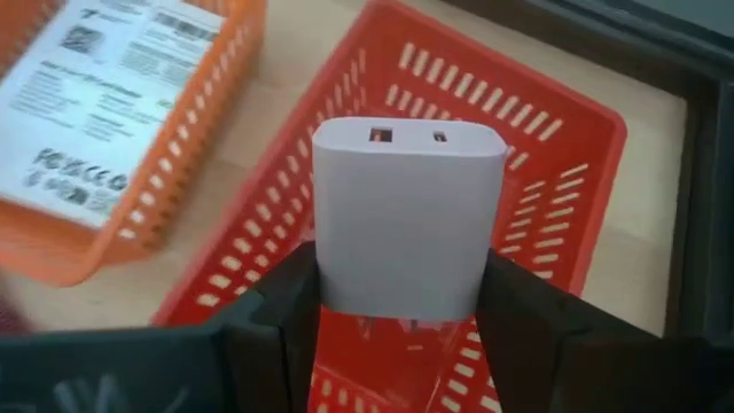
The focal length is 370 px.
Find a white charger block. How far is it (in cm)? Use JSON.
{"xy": [408, 172], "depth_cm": 7.6}
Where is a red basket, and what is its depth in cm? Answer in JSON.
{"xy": [406, 70], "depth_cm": 16.4}
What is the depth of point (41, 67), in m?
0.166
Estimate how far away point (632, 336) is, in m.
0.060
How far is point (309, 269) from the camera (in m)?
0.084
